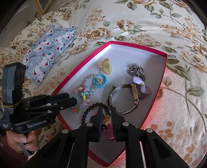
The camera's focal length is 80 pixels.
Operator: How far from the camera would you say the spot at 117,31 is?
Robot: Close to 37.2 centimeters.
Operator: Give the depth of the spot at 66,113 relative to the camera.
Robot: It's roughly 16.8 centimeters from the lens.
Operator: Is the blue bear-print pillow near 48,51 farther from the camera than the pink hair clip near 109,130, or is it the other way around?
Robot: Probably the blue bear-print pillow.
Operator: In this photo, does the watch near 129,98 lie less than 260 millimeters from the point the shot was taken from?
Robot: yes
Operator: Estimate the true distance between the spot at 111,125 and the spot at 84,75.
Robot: About 16.6 centimeters.
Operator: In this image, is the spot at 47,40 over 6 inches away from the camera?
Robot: yes
